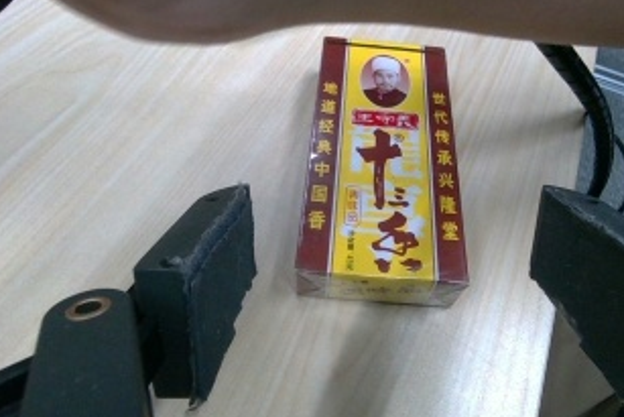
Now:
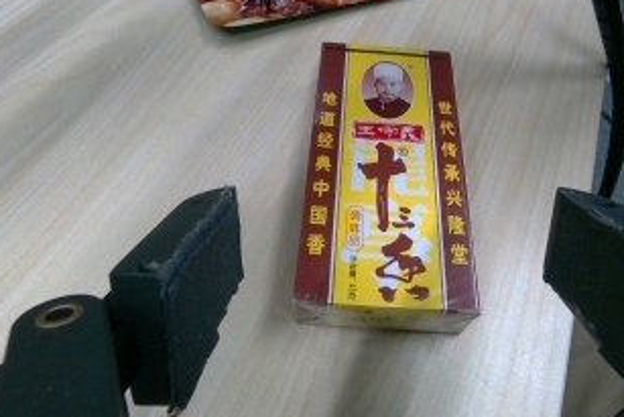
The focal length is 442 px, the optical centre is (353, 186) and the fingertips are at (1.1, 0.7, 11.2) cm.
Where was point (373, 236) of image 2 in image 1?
[370, 213]
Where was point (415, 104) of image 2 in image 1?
[411, 95]
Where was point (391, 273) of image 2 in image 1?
[386, 247]
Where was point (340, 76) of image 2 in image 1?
[340, 68]
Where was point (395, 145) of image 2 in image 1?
[391, 131]
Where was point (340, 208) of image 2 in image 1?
[340, 187]
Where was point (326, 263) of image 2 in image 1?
[326, 237]
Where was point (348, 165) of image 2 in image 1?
[347, 149]
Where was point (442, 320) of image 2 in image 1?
[433, 291]
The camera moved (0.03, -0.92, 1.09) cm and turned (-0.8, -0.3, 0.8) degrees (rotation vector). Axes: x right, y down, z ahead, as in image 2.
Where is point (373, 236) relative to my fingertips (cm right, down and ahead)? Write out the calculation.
Match in image 1: (370, 213)
Lens distortion: small
Corrected for the turn = (370, 213) rotated by (0.8, 0.3, -0.8) degrees = (373, 207)
Parallax in y = 207 − 236 = -29 px
Pixels from centre = 207 − 186 = 21 px
Depth = (focal length × move down − pixels from centre × move ahead) ÷ parallax = (442 × (-0.92) − 21 × 1.09) ÷ (-29) = (-406.64 − 22.89) ÷ (-29) = -429.53 ÷ (-29) = 14.8 cm
Right of the camera = (x − centre x) × depth ÷ focal length = (373 − 353) × 14.8 ÷ 442 = 0.7 cm
Down from the camera = (y − centre y) × depth ÷ focal length = (236 − 186) × 14.8 ÷ 442 = 1.7 cm
Offset = (right, down, depth) − fingertips = (0.7, 1.7, 14.8) − (1.1, 0.7, 11.2) = (-0.4, 1.0, 3.6) cm
Would the fingertips close on that exact spot? no
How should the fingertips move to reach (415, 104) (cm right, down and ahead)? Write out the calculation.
Match in image 1: (411, 95)
Lens distortion: small
Corrected for the turn = (411, 95) rotated by (0.8, 0.3, -0.8) degrees = (412, 88)
Parallax in y = 88 − 104 = -16 px
Pixels from centre = 88 − 186 = -98 px
Depth = (focal length × move down − pixels from centre × move ahead) ÷ parallax = (442 × (-0.92) − (-98) × 1.09) ÷ (-16) = (-406.64 − (-106.82)) ÷ (-16) = -299.82 ÷ (-16) = 18.7 cm
Right of the camera = (x − centre x) × depth ÷ focal length = (415 − 353) × 18.7 ÷ 442 = 2.6 cm
Down from the camera = (y − centre y) × depth ÷ focal length = (104 − 186) × 18.7 ÷ 442 = -3.5 cm
Offset = (right, down, depth) − fingertips = (2.6, -3.5, 18.7) − (1.1, 0.7, 11.2) = (1.5, -4.2, 7.5) cm
Would the fingertips close on that exact spot? no
